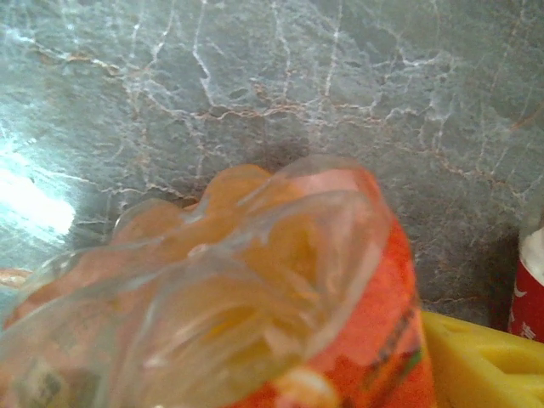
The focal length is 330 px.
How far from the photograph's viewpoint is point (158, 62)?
73 mm

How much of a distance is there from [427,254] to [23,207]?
0.355 ft

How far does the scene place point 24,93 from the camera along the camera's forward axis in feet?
0.232

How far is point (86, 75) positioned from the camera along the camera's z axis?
7.1 cm

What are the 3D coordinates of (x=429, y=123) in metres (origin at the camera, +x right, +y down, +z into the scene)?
(0.040, -0.020, 0.086)

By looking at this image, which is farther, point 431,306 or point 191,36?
point 431,306

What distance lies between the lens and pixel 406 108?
3.31 inches

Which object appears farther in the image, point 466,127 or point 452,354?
point 466,127

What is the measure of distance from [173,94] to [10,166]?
0.040 meters

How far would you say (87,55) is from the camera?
0.231 feet

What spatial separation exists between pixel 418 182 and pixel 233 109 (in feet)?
0.176

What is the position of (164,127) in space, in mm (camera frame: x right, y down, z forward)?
(-26, -17, 77)

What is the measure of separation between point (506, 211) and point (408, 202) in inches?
1.28

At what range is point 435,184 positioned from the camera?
9.2 cm

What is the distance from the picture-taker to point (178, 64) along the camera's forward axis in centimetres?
7.3

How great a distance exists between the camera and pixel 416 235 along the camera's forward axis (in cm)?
9.6

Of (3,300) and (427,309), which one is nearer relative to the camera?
(3,300)
